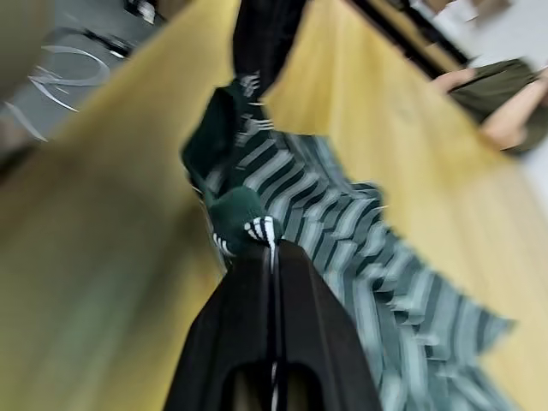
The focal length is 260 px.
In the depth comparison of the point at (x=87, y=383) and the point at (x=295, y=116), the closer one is the point at (x=87, y=383).
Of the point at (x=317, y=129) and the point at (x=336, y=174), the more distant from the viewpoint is the point at (x=317, y=129).
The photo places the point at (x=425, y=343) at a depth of 225 millimetres.
